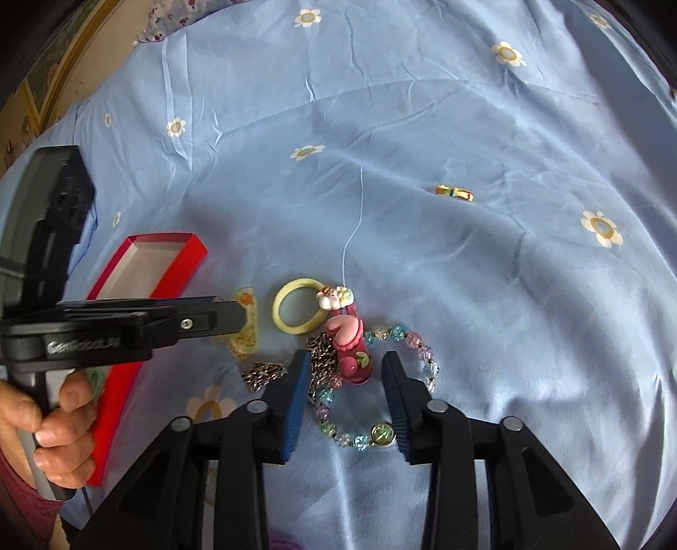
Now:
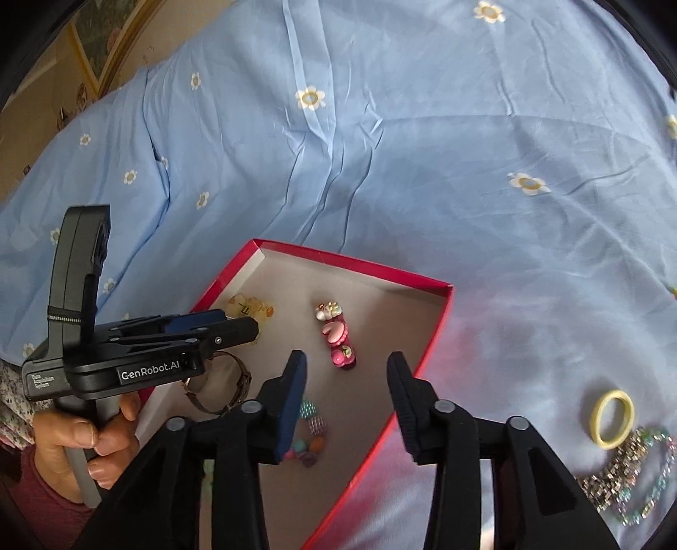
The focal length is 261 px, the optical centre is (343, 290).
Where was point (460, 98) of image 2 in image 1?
[275, 100]
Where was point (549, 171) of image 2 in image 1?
[331, 137]
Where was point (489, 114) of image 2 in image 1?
[296, 107]
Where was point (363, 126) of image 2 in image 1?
[209, 141]
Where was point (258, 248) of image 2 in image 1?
[132, 243]
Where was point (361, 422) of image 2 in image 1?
hidden
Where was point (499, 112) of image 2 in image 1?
[303, 102]
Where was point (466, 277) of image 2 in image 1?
[220, 230]
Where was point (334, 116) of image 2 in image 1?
[190, 138]
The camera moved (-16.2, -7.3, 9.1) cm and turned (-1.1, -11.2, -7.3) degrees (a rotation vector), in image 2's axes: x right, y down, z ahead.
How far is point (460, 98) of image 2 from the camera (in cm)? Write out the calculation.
Same point in image 1: (275, 100)
Lens distortion: too large to triangulate
Estimated depth ≈ 25.4 cm
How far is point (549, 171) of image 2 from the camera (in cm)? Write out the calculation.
Same point in image 1: (331, 137)
Lens distortion: too large to triangulate
Estimated depth ≈ 20.2 cm
